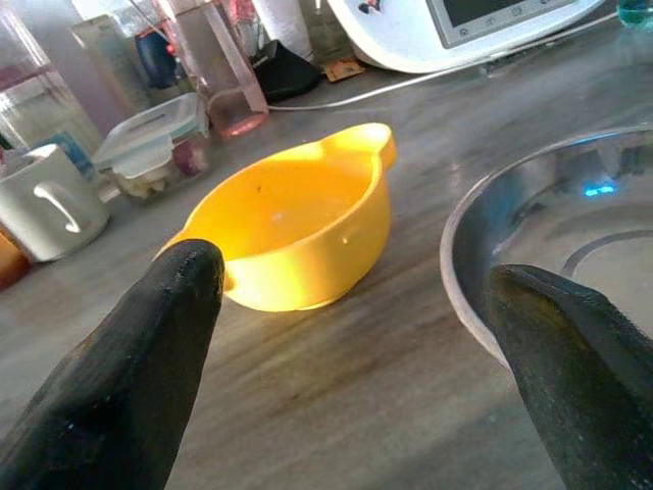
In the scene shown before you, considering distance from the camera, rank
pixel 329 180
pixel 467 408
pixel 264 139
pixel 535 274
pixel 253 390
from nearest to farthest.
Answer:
pixel 535 274, pixel 467 408, pixel 253 390, pixel 329 180, pixel 264 139

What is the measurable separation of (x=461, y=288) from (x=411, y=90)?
31.1cm

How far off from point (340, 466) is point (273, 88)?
1.561 feet

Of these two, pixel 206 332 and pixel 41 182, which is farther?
pixel 41 182

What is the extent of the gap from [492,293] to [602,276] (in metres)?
0.098

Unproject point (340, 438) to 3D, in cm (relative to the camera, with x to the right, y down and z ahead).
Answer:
(0.3, 7.2, 15.1)

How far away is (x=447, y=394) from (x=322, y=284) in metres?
0.068

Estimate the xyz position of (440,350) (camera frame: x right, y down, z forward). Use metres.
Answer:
(0.044, 0.044, 0.166)

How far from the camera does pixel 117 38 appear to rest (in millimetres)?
546

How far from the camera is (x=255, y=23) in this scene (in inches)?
21.25

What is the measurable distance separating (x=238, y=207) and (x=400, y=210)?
0.318ft

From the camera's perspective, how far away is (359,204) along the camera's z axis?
172 millimetres

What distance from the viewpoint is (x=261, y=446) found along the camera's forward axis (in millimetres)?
159

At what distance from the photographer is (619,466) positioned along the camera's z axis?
0.197ft

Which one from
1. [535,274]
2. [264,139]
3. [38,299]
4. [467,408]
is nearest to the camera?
[535,274]

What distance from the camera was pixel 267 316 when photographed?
214mm

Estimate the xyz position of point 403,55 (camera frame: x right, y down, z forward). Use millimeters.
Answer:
(69, -179, 392)

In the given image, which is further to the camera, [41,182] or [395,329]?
[41,182]

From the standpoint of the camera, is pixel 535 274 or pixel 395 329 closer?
pixel 535 274

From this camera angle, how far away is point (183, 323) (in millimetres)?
74

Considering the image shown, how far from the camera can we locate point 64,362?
0.200 feet

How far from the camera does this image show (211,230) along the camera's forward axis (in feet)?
0.738
